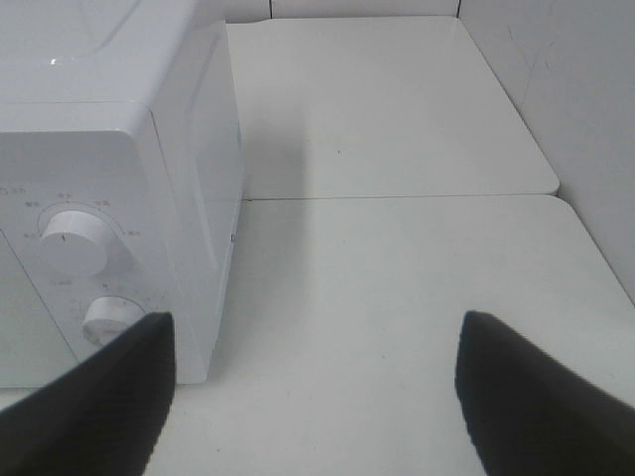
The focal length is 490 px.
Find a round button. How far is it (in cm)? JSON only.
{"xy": [77, 240], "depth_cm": 27.4}
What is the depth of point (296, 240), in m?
0.549
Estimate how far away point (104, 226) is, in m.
0.286
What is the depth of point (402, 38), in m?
0.958
